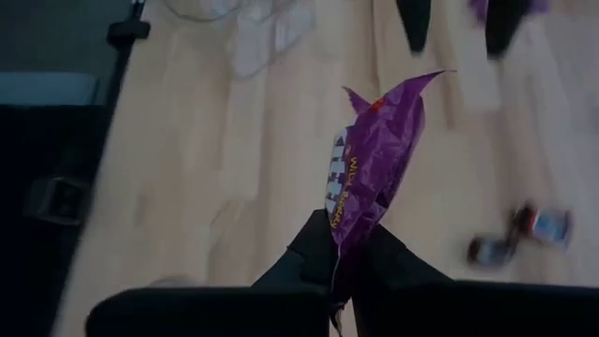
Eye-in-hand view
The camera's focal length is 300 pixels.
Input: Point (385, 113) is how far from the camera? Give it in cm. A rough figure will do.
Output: 8 cm
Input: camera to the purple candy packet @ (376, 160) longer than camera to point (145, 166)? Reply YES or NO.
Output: NO
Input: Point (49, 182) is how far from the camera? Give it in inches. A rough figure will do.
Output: 12 in
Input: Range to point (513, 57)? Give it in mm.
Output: 362 mm
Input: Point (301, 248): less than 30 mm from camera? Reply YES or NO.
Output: NO
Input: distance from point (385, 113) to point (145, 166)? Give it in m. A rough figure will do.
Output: 0.34 m
